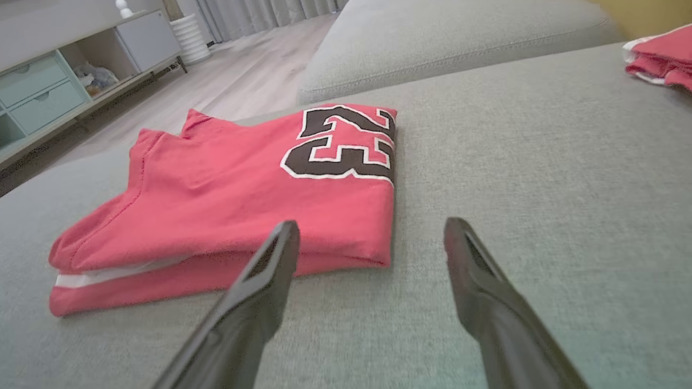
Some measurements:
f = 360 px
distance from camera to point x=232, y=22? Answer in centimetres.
376.9 cm
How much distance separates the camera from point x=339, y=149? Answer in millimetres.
225 mm
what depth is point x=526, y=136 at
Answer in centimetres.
23.4 cm
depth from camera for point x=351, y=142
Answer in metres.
0.230 m
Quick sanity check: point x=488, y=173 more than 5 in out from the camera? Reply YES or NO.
YES
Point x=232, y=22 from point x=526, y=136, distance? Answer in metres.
4.137 m
